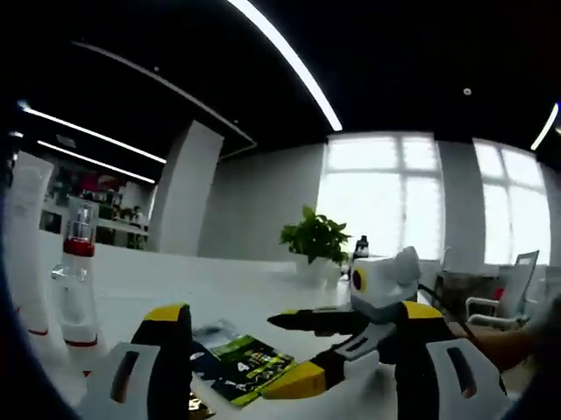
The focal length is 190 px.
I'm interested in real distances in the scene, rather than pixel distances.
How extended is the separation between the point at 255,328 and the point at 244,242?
285.8 cm

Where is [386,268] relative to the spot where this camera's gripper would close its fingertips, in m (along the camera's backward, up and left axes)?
(-0.041, 0.003, -0.100)

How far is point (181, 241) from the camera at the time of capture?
241.0cm

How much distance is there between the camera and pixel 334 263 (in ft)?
2.902

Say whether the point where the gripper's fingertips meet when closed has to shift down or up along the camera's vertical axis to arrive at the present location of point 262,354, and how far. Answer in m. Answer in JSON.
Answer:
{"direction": "down", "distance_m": 0.127}

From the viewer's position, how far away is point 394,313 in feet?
0.473

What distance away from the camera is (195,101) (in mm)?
1992

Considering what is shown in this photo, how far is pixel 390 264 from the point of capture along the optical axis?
0.539 feet

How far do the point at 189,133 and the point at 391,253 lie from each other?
128.75 inches

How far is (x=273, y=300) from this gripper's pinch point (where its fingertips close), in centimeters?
39.9

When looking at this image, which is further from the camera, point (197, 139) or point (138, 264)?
point (197, 139)

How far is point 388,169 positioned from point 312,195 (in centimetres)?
115.3

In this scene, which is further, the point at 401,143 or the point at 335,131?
the point at 335,131

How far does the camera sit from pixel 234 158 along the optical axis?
3.684m

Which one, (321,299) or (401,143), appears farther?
(401,143)

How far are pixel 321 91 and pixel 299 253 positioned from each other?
1754 mm

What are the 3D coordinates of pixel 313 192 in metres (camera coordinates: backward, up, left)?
(-2.648, 0.422, -0.344)

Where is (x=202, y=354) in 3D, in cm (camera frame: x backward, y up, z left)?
(-16.9, -16.7, 10.8)

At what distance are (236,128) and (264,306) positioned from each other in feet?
9.776

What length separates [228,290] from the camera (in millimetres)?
505

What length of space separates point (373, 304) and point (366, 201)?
92.31 inches

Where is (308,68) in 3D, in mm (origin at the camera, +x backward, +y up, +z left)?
(-1353, 1489, -181)

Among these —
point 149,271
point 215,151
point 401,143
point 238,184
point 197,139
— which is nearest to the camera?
point 149,271

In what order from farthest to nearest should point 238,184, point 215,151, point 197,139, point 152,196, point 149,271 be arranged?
point 152,196 → point 238,184 → point 215,151 → point 197,139 → point 149,271

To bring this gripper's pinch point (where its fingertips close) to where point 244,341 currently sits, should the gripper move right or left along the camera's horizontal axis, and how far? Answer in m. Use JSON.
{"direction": "left", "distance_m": 0.064}

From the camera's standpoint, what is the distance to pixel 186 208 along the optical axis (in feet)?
8.028

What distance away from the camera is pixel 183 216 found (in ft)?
7.942
